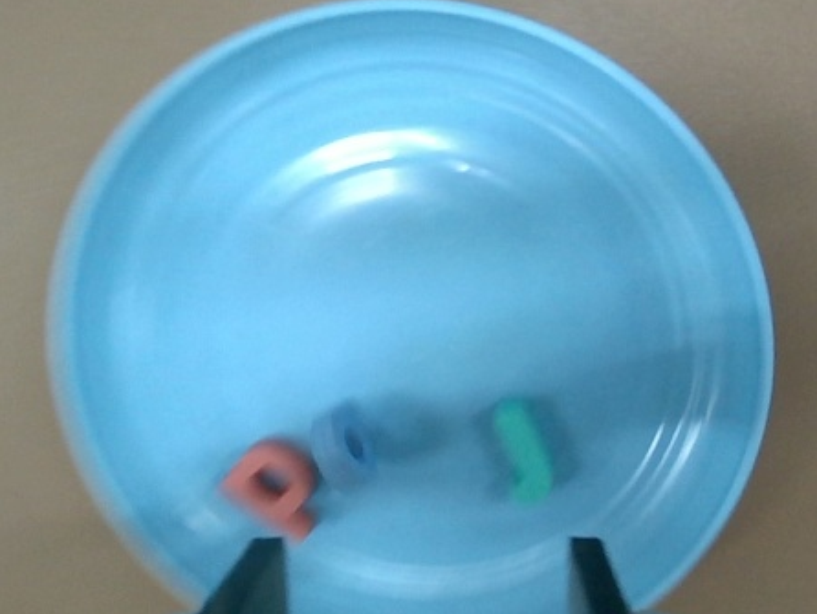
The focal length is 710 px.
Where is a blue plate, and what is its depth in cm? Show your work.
Pixel: (409, 202)
Edge pixels: (103, 151), (723, 524)
Span in pixels = √((723 − 103)² + (524 − 151)²) = 724 px
Actual span ≈ 19.8 cm
Distance from the camera = focal length × actual span ÷ span in pixels = 710 × 19.8 ÷ 724 = 19.4 cm
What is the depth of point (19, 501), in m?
0.238
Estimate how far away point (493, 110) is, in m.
0.192
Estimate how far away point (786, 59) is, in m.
0.194
